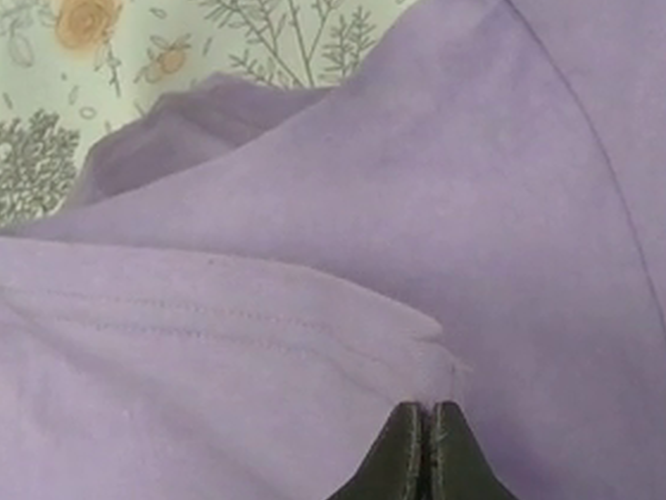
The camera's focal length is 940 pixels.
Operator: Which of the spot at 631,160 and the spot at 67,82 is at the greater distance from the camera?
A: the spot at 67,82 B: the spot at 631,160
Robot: A: the spot at 67,82
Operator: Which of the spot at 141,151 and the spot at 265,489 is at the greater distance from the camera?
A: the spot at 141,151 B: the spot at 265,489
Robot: A: the spot at 141,151
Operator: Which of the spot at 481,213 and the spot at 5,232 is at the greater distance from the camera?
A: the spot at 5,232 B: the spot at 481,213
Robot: A: the spot at 5,232
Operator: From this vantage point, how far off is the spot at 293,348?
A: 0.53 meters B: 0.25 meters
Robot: B: 0.25 meters
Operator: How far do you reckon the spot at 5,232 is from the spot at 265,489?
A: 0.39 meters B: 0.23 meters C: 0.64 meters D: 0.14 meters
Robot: D: 0.14 meters
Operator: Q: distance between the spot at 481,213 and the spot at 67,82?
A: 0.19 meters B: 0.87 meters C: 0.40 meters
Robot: A: 0.19 meters
